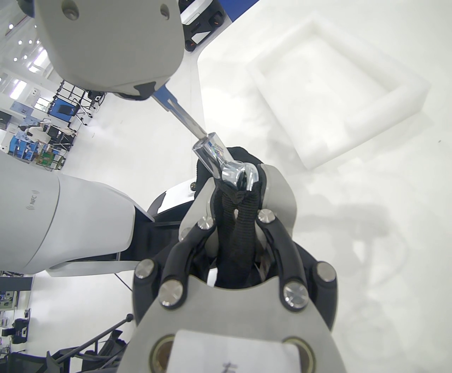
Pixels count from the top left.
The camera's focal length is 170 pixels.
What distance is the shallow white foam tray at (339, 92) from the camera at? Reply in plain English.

Looks like 256 mm.

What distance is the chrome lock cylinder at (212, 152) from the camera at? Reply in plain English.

Looks like 99 mm.

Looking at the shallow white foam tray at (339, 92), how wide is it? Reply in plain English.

Maybe 167 mm.

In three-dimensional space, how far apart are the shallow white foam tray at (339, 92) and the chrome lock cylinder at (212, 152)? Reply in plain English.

They're about 267 mm apart.

